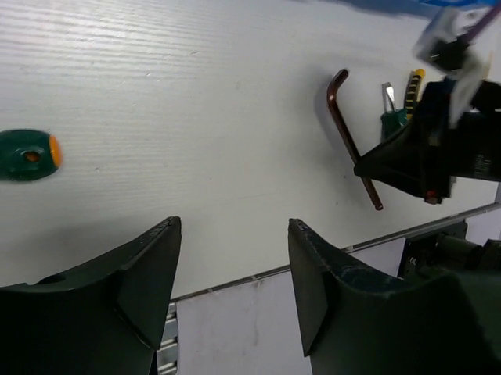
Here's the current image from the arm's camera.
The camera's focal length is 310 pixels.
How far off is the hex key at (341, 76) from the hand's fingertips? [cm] 26.1
